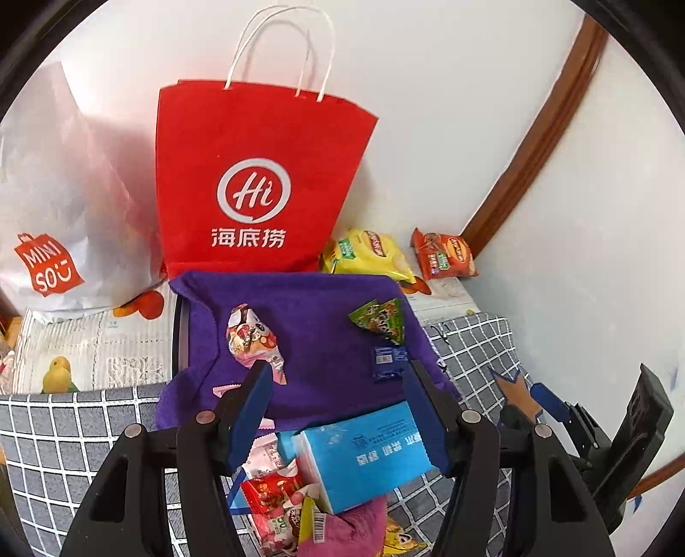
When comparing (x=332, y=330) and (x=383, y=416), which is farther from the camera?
(x=332, y=330)

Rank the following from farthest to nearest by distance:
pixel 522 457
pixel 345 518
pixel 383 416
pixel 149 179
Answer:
1. pixel 149 179
2. pixel 383 416
3. pixel 345 518
4. pixel 522 457

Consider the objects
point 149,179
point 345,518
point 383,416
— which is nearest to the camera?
point 345,518

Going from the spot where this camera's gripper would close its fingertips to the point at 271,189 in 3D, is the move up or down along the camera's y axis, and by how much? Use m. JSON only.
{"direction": "up", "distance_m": 0.157}

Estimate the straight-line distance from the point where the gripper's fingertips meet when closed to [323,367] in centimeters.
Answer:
20.3

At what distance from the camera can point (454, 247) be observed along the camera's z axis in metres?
0.587

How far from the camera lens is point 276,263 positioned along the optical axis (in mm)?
357

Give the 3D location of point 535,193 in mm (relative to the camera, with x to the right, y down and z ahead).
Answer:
(482, -255, 474)

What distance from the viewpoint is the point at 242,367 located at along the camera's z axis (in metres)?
0.288

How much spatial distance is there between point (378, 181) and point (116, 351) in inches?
19.34

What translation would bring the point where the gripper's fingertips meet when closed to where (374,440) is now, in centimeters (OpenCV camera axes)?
(3.5, 10.2, 9.4)

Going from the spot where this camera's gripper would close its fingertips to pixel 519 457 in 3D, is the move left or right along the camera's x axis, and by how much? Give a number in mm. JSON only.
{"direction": "right", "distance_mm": 58}

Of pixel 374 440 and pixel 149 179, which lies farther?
pixel 149 179

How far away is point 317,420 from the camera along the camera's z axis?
25.2cm

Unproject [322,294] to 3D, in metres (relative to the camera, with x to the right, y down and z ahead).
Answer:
(-0.024, -0.005, 0.401)

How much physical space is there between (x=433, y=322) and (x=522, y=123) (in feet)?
1.675

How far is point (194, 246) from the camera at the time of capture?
0.291 metres

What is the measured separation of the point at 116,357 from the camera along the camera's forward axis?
230mm

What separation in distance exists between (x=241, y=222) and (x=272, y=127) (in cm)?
12.0

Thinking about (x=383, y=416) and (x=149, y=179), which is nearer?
(x=383, y=416)

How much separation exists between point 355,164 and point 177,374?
11.86 inches

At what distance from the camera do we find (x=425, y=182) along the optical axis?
0.478 meters

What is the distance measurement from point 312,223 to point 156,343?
0.254m

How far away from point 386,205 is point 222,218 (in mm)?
331

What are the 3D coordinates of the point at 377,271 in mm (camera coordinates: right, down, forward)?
(68, -46, 451)

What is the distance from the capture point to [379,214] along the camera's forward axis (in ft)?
1.671

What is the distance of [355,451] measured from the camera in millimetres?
212
